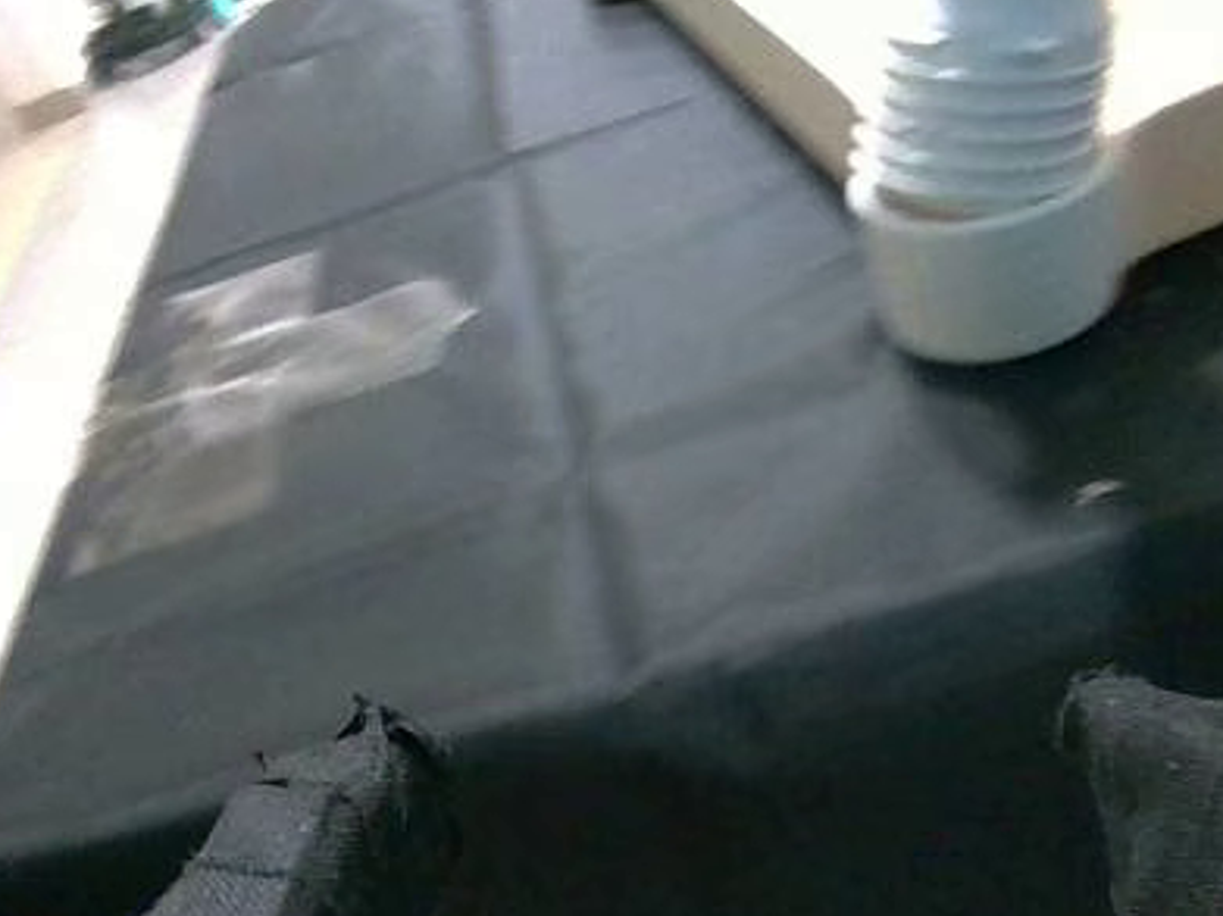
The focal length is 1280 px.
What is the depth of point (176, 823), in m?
0.261
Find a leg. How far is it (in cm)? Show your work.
Location: (996, 148)
Edge pixels: (859, 125), (1103, 119)
Span in pixels = sqrt((1103 - 859)^2 + (125 - 119)^2) = 244 px
True span: about 5.0 cm
Depth = focal length * true span / span in pixels = 1280 * 5.0 / 244 = 26.2 cm
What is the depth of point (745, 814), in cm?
26.0
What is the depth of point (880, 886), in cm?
27.1
